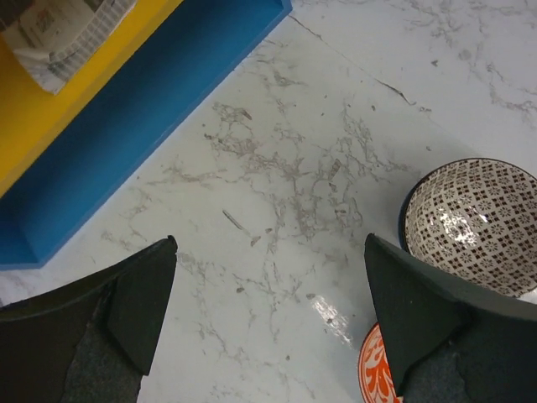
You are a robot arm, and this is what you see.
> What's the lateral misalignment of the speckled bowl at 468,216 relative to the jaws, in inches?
6.1 in right
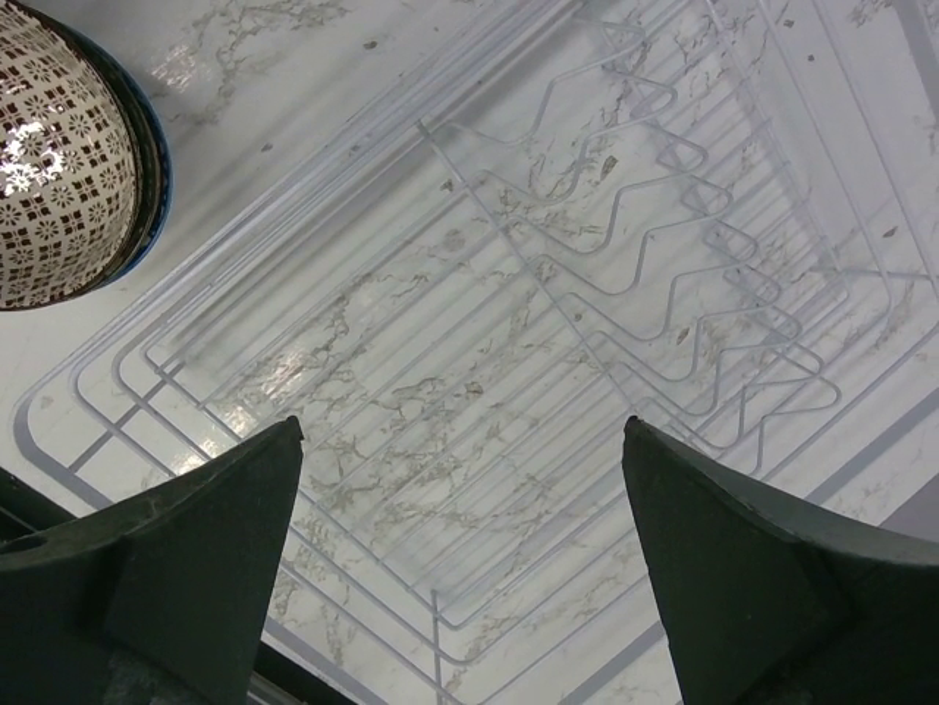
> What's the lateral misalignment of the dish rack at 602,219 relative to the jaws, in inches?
3.5 in right
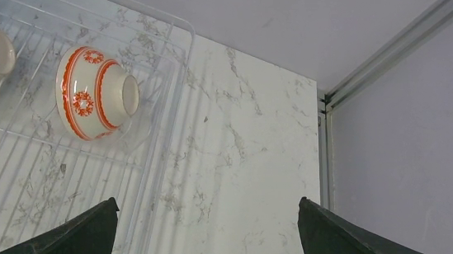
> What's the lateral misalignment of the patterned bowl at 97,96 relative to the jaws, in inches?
4.6 in left
